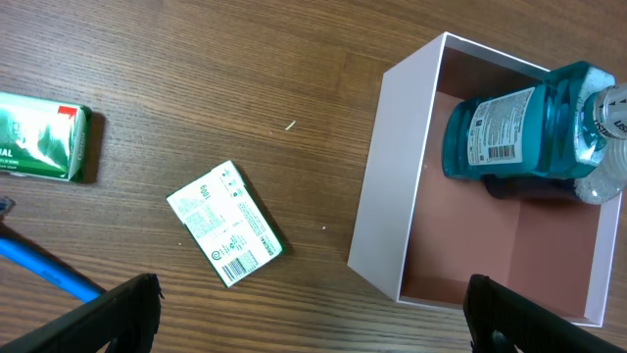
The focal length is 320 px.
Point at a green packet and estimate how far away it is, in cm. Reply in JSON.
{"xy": [44, 126], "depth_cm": 21.8}
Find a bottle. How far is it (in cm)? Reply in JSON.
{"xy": [536, 131], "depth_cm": 22.1}
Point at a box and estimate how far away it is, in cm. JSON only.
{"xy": [441, 233], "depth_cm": 32.3}
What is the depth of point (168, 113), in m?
0.26
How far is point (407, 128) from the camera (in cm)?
24.1
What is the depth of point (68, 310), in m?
0.24
